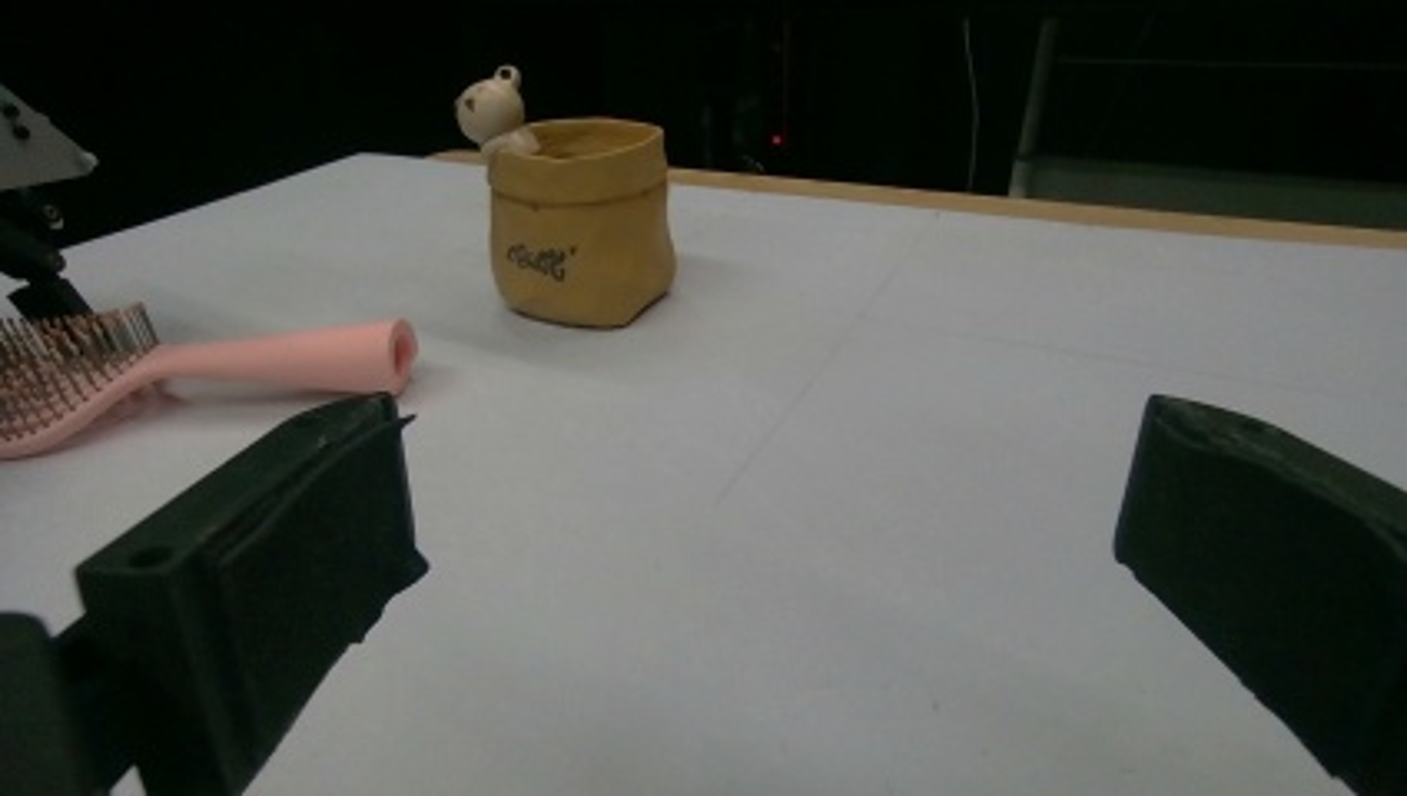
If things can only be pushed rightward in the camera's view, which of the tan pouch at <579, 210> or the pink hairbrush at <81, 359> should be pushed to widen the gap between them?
the tan pouch
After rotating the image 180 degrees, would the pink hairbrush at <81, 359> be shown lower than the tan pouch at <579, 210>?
no
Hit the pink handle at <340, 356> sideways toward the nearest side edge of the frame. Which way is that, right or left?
left
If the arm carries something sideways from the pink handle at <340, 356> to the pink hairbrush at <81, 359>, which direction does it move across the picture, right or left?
left
